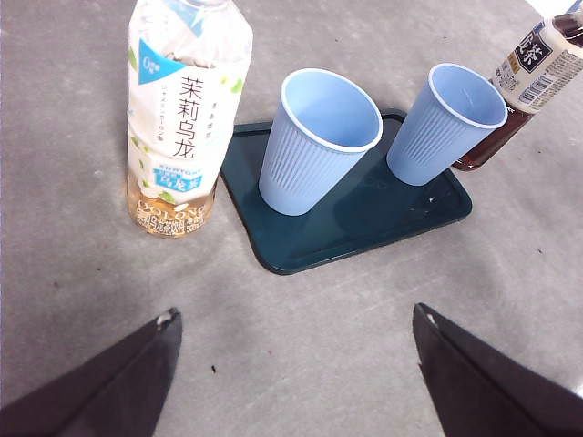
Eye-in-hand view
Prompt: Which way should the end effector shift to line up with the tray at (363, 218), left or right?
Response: Right.

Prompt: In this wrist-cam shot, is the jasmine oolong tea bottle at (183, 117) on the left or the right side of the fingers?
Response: Left.

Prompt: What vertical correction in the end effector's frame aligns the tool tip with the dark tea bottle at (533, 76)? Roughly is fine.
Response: Up 6 centimeters.

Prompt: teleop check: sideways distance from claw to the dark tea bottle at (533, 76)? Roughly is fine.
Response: Right 22 centimeters.

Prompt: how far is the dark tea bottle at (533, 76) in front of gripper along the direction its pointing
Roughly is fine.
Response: ~30 centimeters.

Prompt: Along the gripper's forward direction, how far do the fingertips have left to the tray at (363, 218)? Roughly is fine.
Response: ~27 centimeters.

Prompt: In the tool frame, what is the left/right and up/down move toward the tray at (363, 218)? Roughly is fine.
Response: Right 6 centimeters, down 7 centimeters.

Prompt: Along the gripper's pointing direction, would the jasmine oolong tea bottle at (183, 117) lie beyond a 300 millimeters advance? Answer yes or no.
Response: No.

